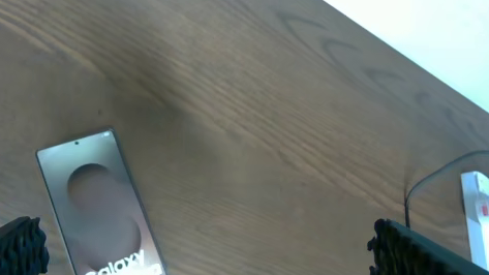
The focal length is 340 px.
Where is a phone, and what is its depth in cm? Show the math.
Pixel: (116, 260)
Endpoints: (62, 233), (142, 205)
Apparent size = √((142 - 62)² + (233 - 205)²) = 85 px
True size ≈ 7.6 cm
Depth = focal length × true size / apparent size = 340 × 7.6 / 85 = 30.4 cm
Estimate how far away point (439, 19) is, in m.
0.595
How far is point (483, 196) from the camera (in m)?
0.576
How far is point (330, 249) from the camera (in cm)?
43.7
